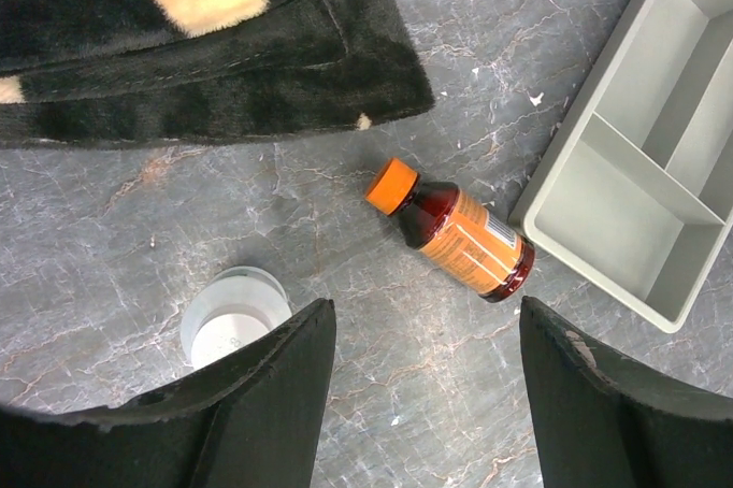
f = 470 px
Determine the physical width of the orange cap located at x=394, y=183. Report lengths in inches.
0.7 inches
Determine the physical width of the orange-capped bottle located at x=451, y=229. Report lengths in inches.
1.6 inches
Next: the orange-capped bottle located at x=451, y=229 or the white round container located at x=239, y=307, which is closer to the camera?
the white round container
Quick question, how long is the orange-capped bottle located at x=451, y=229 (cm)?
9.9 centimeters
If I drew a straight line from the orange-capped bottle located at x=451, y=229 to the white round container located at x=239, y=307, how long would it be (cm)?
11.6 centimeters
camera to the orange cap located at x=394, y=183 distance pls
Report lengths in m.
0.245 meters
